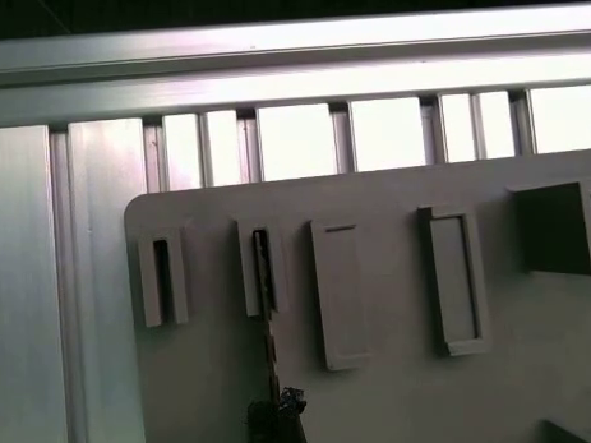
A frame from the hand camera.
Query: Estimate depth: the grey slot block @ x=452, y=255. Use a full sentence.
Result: From the lens, the grey slot block @ x=452, y=255 is about 7.8 inches away.
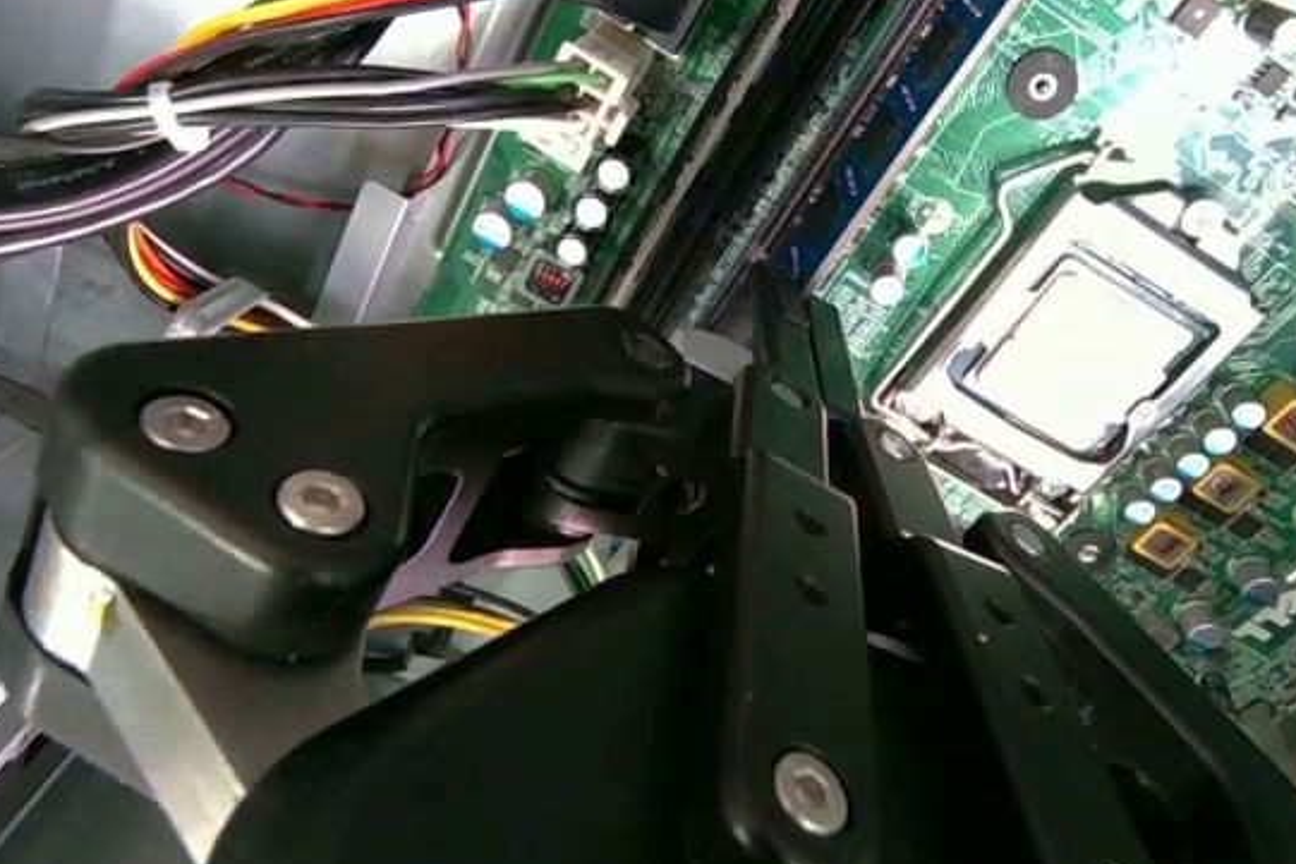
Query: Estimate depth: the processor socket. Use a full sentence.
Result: From the lens, the processor socket is about 7.1 inches away.
